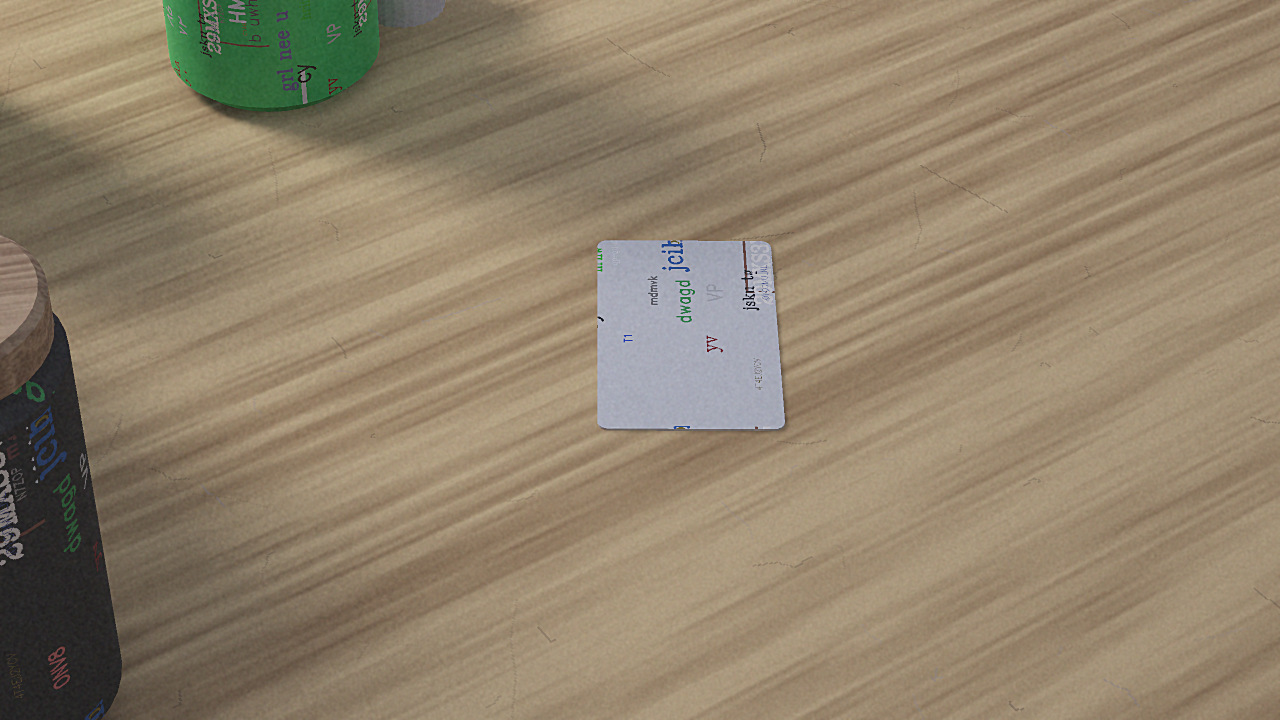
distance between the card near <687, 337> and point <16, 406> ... 251 millimeters
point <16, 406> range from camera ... 589 millimeters
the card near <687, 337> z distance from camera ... 787 millimeters
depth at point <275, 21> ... 840 millimeters
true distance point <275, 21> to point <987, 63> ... 241 millimeters
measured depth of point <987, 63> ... 898 millimeters
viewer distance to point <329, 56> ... 857 millimeters
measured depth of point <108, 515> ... 728 millimeters
